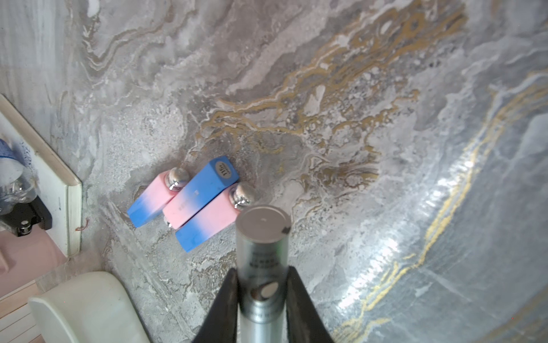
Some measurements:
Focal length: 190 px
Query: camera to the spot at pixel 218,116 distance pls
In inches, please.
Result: 5.4
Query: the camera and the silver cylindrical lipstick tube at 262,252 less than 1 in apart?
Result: no
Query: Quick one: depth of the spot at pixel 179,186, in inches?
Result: 6.0
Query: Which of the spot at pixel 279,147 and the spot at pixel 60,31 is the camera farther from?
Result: spot at pixel 60,31
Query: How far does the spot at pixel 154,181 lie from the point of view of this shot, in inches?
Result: 6.1
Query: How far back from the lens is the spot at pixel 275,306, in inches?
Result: 3.2
